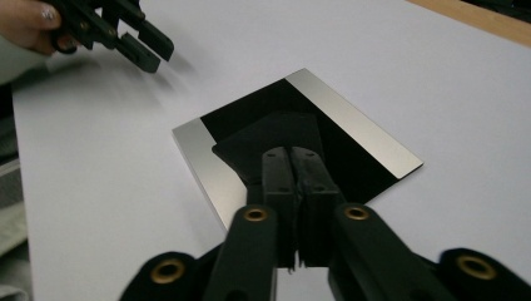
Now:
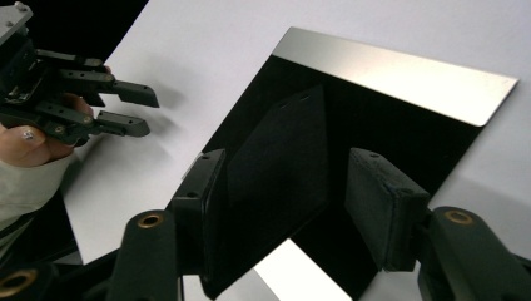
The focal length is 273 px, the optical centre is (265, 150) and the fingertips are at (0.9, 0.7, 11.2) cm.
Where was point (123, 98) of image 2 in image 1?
[141, 37]
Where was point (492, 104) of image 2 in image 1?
[407, 170]
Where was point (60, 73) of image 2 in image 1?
out of view
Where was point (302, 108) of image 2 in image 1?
[300, 121]
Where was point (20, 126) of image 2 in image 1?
[45, 2]
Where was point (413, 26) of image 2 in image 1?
[382, 109]
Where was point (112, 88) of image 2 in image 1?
[137, 23]
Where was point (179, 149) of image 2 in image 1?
[177, 107]
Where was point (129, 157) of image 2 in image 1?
[115, 89]
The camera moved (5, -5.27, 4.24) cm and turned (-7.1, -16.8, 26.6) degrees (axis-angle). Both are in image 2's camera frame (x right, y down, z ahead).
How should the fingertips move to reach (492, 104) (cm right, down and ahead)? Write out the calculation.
Match in image 1: (407, 170)
Lens distortion: small
Corrected for the turn = (407, 170) rotated by (7.1, 16.8, -26.6) degrees = (515, 34)
Parallax in y = 34 - 104 = -70 px
Pixels from centre = 34 - 150 = -116 px
Depth = (focal length * move down - pixels from centre * move ahead) / parallax = (273 * (-5.27) - (-116) * 4.24) / (-70) = (-1438.71 - (-491.84)) / (-70) = -946.87 / (-70) = 13.5 cm
Right of the camera ≈ 11.4 cm
Down from the camera ≈ -2.3 cm
From the fingertips = (right, down, depth) - fingertips = (11.4, -2.3, 13.5) - (0.9, 0.7, 11.2) = (10.5, -3.0, 2.3) cm
Between the fingers? no
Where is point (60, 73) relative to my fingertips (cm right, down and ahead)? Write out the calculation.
Match in image 1: out of view, so can't triangulate
Depth by eye ≈ 26.1 cm
Right of the camera ≈ -19.8 cm
Down from the camera ≈ -7.4 cm
From the fingertips = (right, down, depth) - fingertips = (-19.8, -7.4, 26.1) - (0.9, 0.7, 11.2) = (-20.7, -8.1, 14.9) cm
Between the fingers? no
